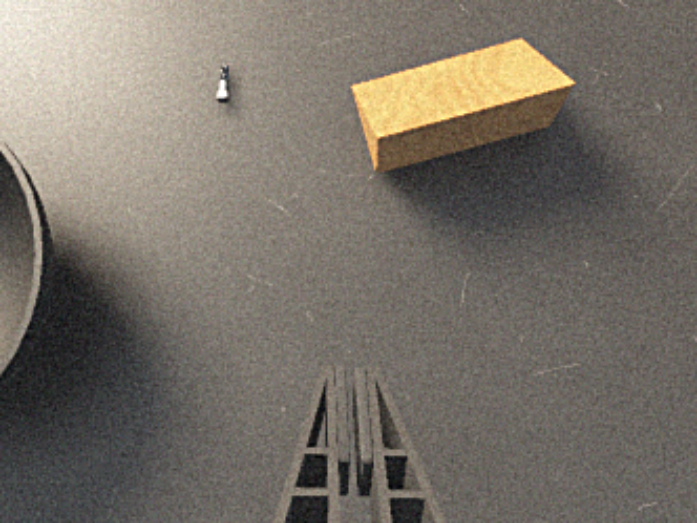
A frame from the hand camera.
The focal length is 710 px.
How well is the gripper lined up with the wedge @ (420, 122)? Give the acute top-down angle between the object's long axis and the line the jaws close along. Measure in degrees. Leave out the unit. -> 16
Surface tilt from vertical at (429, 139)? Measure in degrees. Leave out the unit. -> 0
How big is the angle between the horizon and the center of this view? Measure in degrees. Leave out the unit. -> 77
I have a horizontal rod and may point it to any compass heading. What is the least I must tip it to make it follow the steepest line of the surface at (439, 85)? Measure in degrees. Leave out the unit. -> 43
